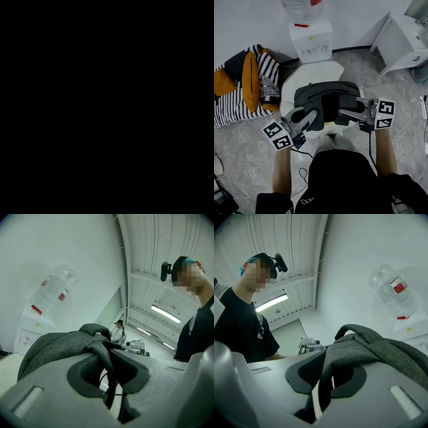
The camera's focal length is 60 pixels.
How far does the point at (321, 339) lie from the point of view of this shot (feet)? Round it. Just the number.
9
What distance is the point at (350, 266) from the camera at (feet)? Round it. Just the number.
2
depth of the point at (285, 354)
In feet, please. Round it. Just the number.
8
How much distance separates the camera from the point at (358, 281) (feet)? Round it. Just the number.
2
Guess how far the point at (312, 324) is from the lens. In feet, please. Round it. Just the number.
10
